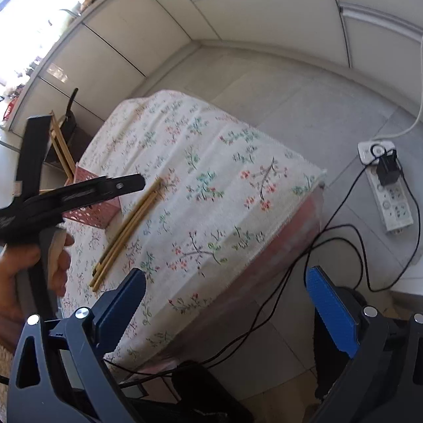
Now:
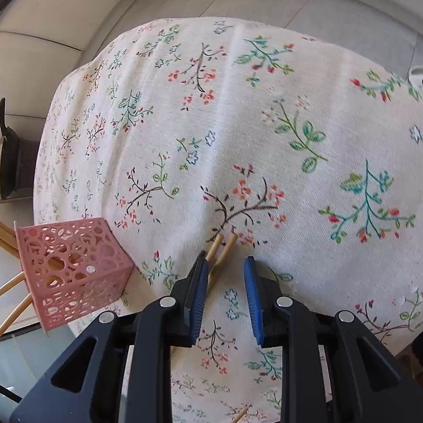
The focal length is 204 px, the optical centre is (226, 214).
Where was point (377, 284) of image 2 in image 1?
[199, 222]
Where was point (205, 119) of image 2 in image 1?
[168, 150]
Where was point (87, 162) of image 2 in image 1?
[120, 157]
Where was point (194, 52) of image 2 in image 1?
[179, 119]
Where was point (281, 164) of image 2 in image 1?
[182, 169]
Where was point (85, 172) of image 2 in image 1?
[117, 162]
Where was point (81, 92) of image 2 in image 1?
[131, 118]
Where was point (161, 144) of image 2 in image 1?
[152, 156]
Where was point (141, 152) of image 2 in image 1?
[144, 159]
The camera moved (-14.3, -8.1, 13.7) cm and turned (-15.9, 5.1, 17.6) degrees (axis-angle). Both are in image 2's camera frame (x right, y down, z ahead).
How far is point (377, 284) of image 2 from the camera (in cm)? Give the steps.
Match in image 1: (199, 222)
Lens distortion: too large to triangulate
Estimated depth: about 8.7 cm
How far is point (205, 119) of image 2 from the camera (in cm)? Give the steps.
Match in image 1: (168, 150)
Lens distortion: too large to triangulate
Estimated depth: about 12.4 cm
